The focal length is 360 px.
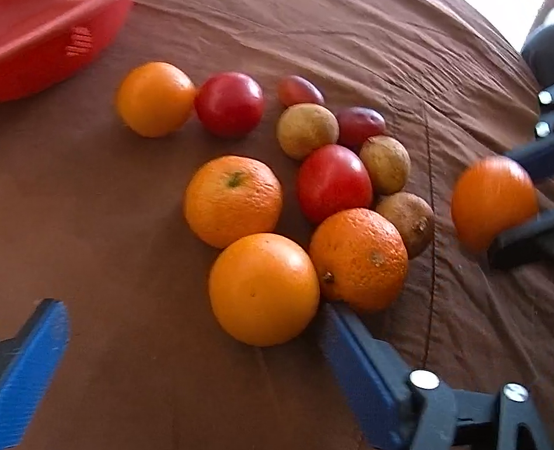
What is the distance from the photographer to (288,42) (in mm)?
201

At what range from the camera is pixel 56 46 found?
0.432ft

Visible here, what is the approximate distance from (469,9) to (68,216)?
1.236ft

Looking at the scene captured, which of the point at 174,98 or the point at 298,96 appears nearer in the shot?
the point at 174,98

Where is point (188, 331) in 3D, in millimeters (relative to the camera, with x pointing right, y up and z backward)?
(-31, -40, -125)

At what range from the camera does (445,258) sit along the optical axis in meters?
0.151

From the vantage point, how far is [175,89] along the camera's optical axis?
142mm

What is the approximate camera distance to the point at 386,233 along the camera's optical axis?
11.8 cm

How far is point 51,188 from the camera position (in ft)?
0.464

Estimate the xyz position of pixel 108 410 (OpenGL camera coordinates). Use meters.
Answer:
(-0.057, -0.069, -0.108)

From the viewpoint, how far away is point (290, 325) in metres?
0.108

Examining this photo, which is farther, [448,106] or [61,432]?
[448,106]

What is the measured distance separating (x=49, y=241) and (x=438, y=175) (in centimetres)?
18.6

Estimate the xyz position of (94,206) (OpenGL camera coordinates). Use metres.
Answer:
(-0.078, 0.008, -0.141)

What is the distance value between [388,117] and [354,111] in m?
0.029

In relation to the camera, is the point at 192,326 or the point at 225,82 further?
the point at 225,82

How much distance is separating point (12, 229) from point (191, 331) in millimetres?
95

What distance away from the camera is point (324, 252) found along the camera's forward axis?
0.383ft

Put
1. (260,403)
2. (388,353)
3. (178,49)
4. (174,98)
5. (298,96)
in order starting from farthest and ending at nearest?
(178,49) → (298,96) → (174,98) → (260,403) → (388,353)

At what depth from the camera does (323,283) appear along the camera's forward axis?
0.383 ft

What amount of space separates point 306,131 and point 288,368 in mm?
94

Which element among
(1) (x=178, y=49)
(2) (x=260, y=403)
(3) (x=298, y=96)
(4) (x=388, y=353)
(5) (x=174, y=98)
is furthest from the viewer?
(1) (x=178, y=49)

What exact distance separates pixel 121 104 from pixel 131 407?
0.405 ft
